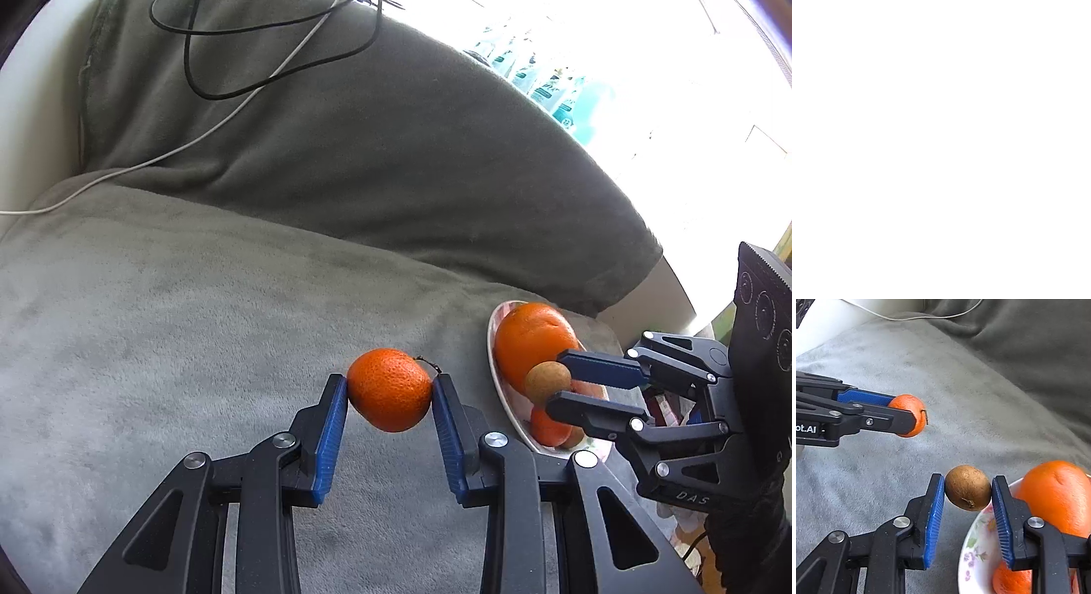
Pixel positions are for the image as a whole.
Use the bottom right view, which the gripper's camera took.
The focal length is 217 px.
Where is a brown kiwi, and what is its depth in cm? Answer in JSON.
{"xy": [968, 493], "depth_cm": 11.6}
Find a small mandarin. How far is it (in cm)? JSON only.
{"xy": [1011, 584], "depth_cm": 12.0}
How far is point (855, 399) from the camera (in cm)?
17.1
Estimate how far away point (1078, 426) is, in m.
0.268
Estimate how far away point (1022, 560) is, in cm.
6.5
